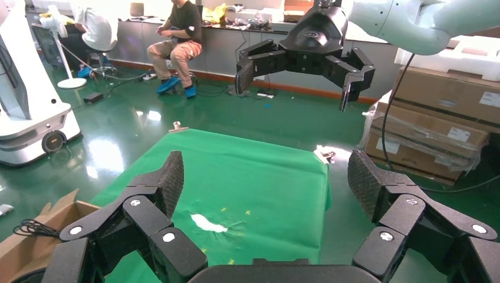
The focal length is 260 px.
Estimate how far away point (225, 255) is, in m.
0.546
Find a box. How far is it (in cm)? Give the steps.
Location: (453, 96)
Edges: (445, 119), (458, 74)
Apparent size = √((458 − 445)² + (119 − 74)²) = 47 px
Physical size ≈ 29.0 cm
Depth = focal length × physical size / apparent size = 260 × 29.0 / 47 = 160.4 cm
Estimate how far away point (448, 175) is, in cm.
182.6
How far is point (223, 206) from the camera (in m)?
0.661
